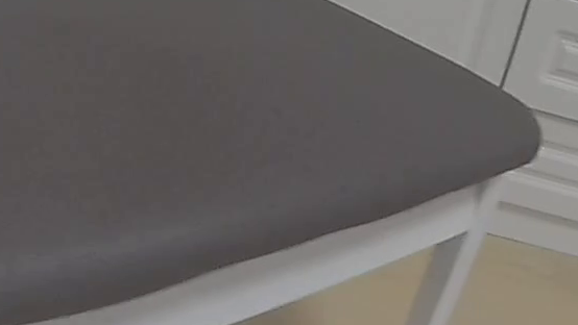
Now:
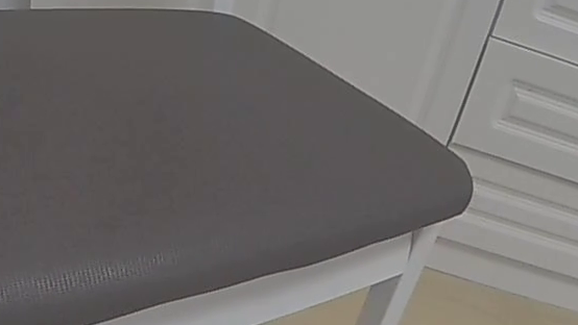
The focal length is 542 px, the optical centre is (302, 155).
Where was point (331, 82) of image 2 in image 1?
[380, 36]
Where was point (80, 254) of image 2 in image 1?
[133, 219]
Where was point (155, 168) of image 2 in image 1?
[207, 127]
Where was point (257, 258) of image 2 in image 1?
[322, 216]
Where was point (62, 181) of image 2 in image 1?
[108, 145]
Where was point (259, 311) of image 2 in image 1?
[322, 276]
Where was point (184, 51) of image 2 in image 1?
[224, 12]
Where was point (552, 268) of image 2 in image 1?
out of view
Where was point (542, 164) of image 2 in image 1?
out of view
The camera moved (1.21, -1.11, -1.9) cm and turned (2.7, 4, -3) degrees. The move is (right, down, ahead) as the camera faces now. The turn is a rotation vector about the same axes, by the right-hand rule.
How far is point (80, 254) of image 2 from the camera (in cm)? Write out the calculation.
Same point in image 1: (133, 219)
Lens distortion: too large to triangulate
Depth by eye ~ 21.2 cm
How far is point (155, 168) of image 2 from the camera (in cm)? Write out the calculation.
Same point in image 1: (207, 127)
Lens distortion: small
With the camera's turn undone = (207, 127) rotated by (-2.7, -4, 3) degrees = (169, 146)
Shift in y = 146 - 168 = -22 px
Pixels from centre = 146 - 155 = -9 px
Depth = (focal length * move down - pixels from centre * move ahead) / shift = (542 * (-1.11) - (-9) * (-1.9)) / (-22) = (-601.62 - 17.1) / (-22) = -618.72 / (-22) = 28.1 cm
